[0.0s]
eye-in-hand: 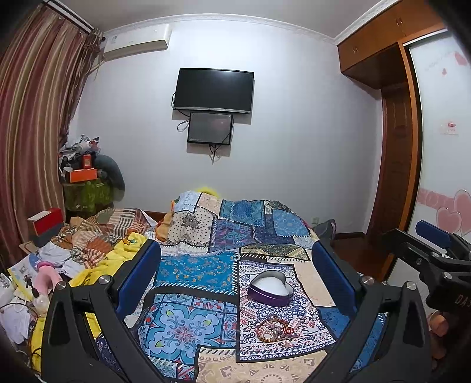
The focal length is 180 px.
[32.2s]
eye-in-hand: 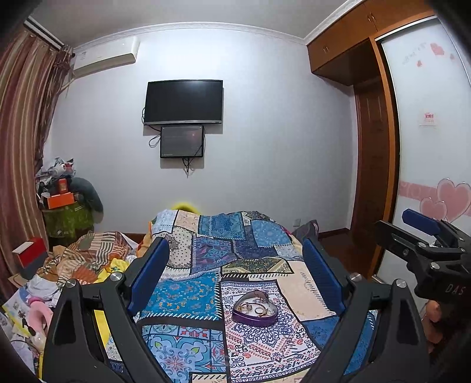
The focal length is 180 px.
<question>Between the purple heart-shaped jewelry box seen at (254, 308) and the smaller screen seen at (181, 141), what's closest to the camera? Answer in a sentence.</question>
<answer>For the purple heart-shaped jewelry box seen at (254, 308) versus the smaller screen seen at (181, 141), closer to the camera is the purple heart-shaped jewelry box.</answer>
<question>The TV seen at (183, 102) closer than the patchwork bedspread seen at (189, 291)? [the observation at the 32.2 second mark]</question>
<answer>No</answer>
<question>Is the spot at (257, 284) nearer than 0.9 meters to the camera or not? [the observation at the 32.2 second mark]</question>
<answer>Yes</answer>
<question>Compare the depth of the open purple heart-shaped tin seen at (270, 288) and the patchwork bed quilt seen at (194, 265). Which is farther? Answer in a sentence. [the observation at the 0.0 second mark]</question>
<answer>Looking at the open purple heart-shaped tin seen at (270, 288) and the patchwork bed quilt seen at (194, 265), the one further back is the patchwork bed quilt.</answer>
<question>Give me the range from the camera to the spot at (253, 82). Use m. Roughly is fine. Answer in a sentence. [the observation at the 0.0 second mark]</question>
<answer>The spot at (253, 82) is at a depth of 1.5 meters.</answer>
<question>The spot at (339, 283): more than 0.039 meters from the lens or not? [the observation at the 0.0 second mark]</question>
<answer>Yes</answer>
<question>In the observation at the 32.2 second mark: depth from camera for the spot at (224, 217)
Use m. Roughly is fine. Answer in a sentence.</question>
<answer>The distance between the lens and the spot at (224, 217) is 1.1 meters.</answer>
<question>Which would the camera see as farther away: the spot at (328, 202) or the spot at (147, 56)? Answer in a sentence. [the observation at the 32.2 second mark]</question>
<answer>Between the spot at (328, 202) and the spot at (147, 56), the more distant from the lens is the spot at (328, 202).</answer>
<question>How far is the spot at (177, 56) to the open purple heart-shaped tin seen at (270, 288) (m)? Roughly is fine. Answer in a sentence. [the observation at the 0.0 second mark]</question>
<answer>Taking depth into account, the spot at (177, 56) and the open purple heart-shaped tin seen at (270, 288) are 2.1 meters apart.</answer>
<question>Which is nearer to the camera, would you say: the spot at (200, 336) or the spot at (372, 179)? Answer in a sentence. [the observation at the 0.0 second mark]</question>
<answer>Between the spot at (372, 179) and the spot at (200, 336), the nearer to the camera turns out to be the spot at (200, 336).</answer>
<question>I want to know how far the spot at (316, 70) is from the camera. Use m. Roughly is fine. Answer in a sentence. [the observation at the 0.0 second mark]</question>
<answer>Looking through the camera, the spot at (316, 70) is about 1.5 meters away.</answer>
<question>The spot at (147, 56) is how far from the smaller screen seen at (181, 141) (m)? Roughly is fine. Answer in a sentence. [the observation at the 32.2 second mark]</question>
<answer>Between the smaller screen seen at (181, 141) and the spot at (147, 56), the distance is 1.1 meters.</answer>
